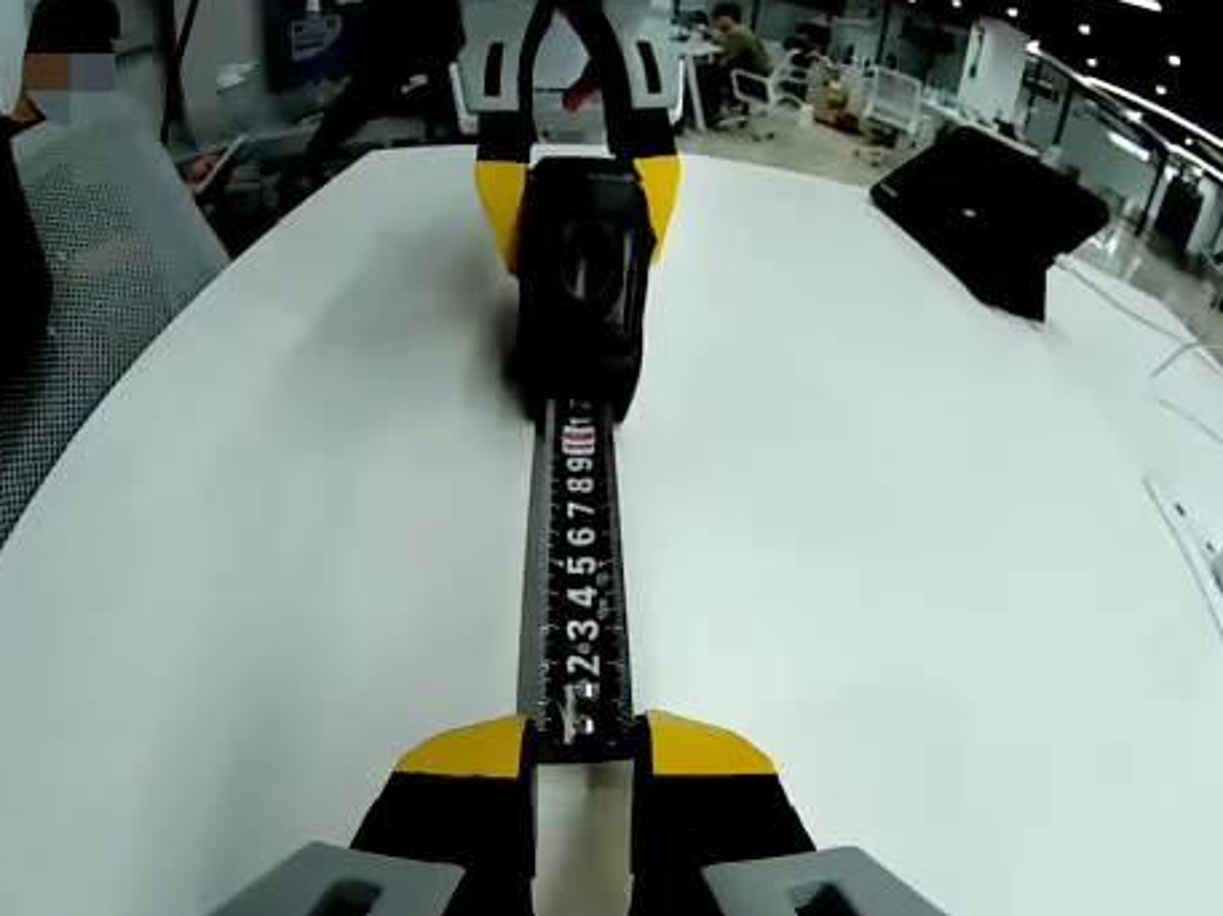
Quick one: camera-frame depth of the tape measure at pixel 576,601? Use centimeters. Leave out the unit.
14.4
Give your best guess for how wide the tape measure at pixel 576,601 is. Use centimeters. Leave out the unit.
2.5
